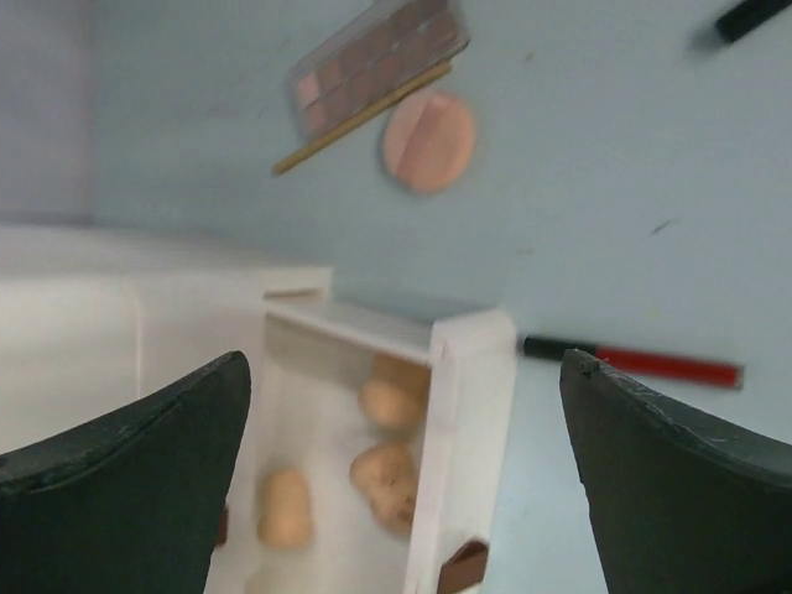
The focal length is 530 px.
The gap between the jaw tips and the makeup at (408, 34) is about 25 centimetres.
